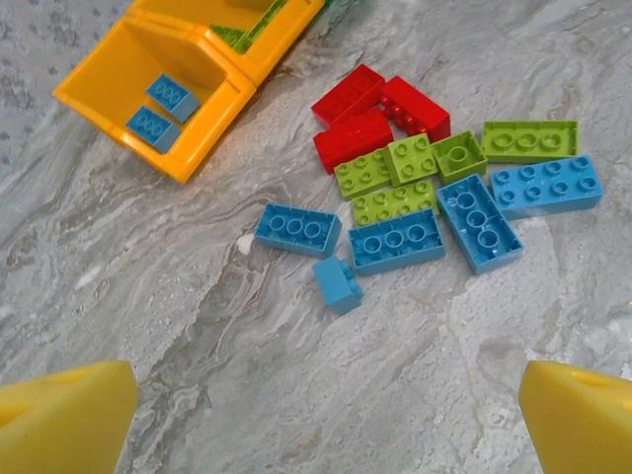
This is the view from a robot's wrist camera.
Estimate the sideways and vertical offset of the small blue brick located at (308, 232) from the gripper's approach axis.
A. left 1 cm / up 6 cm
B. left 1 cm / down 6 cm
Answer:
B.
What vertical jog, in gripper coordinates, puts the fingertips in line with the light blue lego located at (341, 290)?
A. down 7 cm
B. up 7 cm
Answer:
A.
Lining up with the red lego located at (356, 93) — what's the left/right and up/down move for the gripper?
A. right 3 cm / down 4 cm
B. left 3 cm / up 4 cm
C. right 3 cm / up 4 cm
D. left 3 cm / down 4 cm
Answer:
C.
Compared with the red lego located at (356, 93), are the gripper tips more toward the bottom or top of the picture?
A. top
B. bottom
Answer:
B.
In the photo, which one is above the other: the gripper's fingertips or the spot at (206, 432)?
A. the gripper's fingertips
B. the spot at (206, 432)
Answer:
A.
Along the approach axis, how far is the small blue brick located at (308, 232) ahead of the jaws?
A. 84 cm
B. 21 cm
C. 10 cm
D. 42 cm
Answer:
B.
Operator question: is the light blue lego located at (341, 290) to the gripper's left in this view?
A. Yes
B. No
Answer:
B.
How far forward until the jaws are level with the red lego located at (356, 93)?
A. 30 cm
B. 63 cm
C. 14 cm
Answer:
A.
